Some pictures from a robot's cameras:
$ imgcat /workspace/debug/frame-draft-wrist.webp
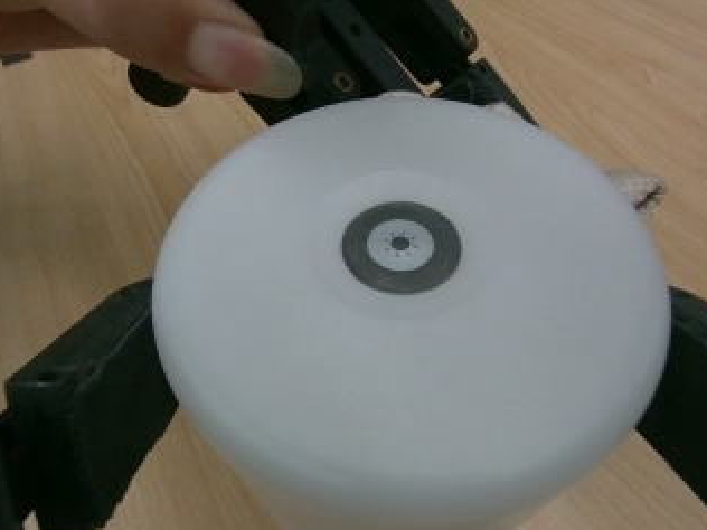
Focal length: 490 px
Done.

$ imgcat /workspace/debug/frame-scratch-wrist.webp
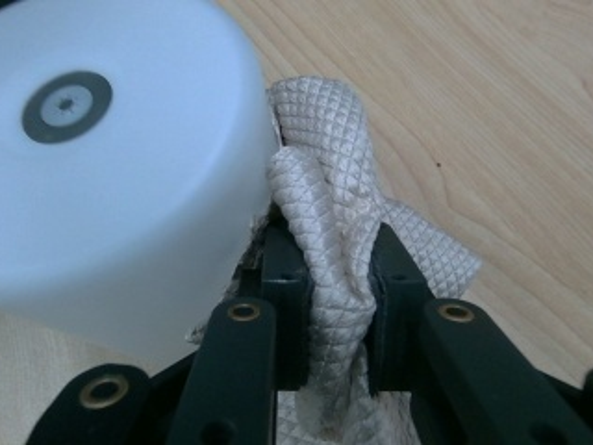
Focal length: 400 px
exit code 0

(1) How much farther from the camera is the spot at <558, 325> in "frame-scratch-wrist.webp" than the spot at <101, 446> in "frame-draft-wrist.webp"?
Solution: 10.4 cm
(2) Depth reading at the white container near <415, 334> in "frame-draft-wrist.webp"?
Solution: 6.1 cm
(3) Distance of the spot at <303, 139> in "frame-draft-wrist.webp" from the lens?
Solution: 8.3 cm
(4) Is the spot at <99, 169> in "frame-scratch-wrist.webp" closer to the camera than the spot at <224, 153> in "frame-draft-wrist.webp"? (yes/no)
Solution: Yes
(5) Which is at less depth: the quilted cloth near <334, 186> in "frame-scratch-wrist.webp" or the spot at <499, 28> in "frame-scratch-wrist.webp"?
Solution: The quilted cloth near <334, 186> in "frame-scratch-wrist.webp"
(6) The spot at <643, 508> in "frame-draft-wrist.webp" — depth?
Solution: 16.0 cm
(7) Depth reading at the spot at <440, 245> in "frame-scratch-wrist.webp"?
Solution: 11.2 cm
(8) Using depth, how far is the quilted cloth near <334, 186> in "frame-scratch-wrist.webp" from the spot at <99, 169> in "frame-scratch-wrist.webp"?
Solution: 5.0 cm
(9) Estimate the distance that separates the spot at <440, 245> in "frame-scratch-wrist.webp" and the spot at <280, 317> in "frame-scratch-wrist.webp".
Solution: 5.7 cm
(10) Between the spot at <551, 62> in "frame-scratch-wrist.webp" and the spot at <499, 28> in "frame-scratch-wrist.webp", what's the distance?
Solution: 3.7 cm
